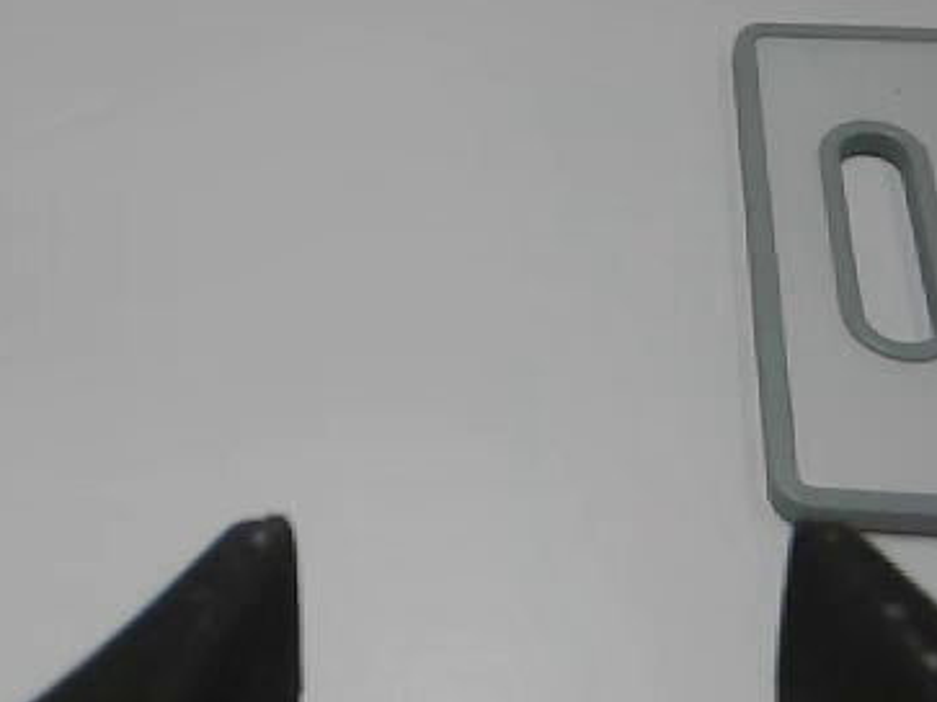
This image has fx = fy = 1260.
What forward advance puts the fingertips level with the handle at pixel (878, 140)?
36.5 centimeters
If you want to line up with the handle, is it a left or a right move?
Right
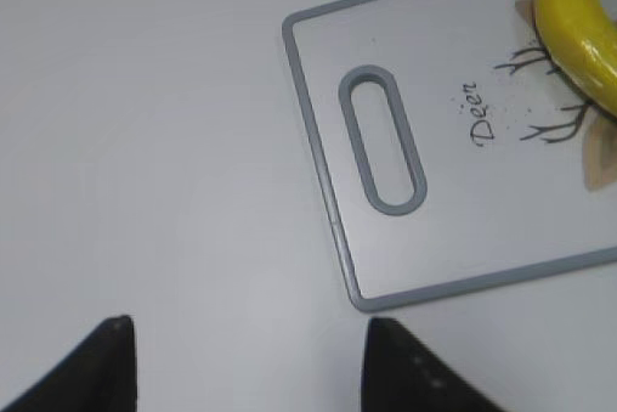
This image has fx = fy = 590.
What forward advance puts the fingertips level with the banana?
27.8 centimeters
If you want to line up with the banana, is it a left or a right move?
Right
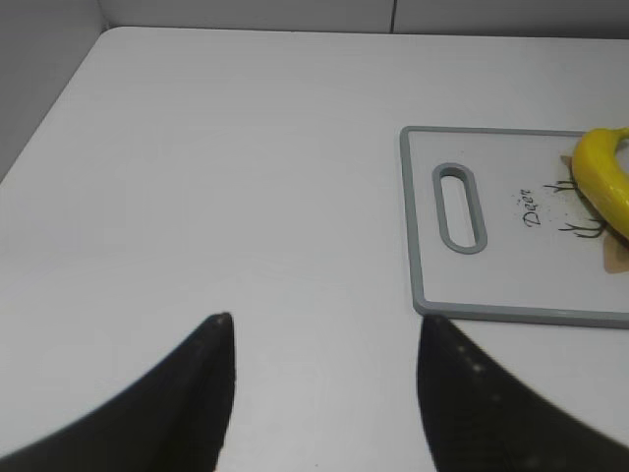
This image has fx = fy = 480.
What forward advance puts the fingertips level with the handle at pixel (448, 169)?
36.5 centimeters
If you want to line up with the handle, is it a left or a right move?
Right
